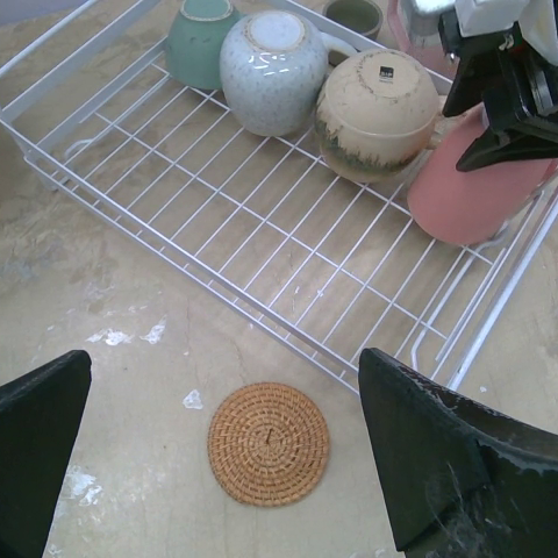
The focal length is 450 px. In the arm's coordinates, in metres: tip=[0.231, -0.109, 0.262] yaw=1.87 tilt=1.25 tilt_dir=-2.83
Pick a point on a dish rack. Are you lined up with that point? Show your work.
Dish rack: pixel (321, 256)
Where the gripper would land if lowered straight down: (239, 434)
Error right in the image ~ 0.078 m
Error up in the image ~ 0.163 m
Image right, in the arm's axes = (cos(yaw), sin(yaw)) = (cos(1.87), sin(1.87)) = (-0.295, 0.956)
Image up, in the arm's axes = (-sin(yaw), cos(yaw)) = (-0.956, -0.295)
Move = error right * image right + error up * image up = 0.078 * (-0.295, 0.956) + 0.163 * (-0.956, -0.295) = (-0.179, 0.026) m
Target = tip + move = (0.231, -0.109) + (-0.179, 0.026) = (0.052, -0.083) m
Length of the move = sqrt((-0.179)**2 + 0.026**2) = 0.181 m
Lined up (within 0.02 m)? 0.181 >= 0.02, so no
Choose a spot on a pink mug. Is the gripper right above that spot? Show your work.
Pink mug: pixel (460, 208)
Where the gripper would land if lowered straight down: (239, 434)
Error right in the image ~ 0.175 m
Error up in the image ~ 0.159 m
Image right, in the arm's axes = (cos(yaw), sin(yaw)) = (cos(1.87), sin(1.87)) = (-0.295, 0.956)
Image up, in the arm's axes = (-sin(yaw), cos(yaw)) = (-0.956, -0.295)
Move = error right * image right + error up * image up = 0.175 * (-0.295, 0.956) + 0.159 * (-0.956, -0.295) = (-0.204, 0.120) m
Target = tip + move = (0.231, -0.109) + (-0.204, 0.120) = (0.027, 0.011) m
Length of the move = sqrt((-0.204)**2 + 0.120**2) = 0.237 m
Lined up (within 0.02 m)? 0.237 >= 0.02, so no
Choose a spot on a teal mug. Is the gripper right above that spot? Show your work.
Teal mug: pixel (200, 28)
Where the gripper would land if lowered straight down: (239, 434)
Error right in the image ~ -0.037 m
Error up in the image ~ 0.348 m
Image right, in the arm's axes = (cos(yaw), sin(yaw)) = (cos(1.87), sin(1.87)) = (-0.295, 0.956)
Image up, in the arm's axes = (-sin(yaw), cos(yaw)) = (-0.956, -0.295)
Move = error right * image right + error up * image up = -0.037 * (-0.295, 0.956) + 0.348 * (-0.956, -0.295) = (-0.322, -0.138) m
Target = tip + move = (0.231, -0.109) + (-0.322, -0.138) = (-0.091, -0.247) m
Length of the move = sqrt((-0.322)**2 + (-0.138)**2) = 0.350 m
Lined up (within 0.02 m)? 0.350 >= 0.02, so no
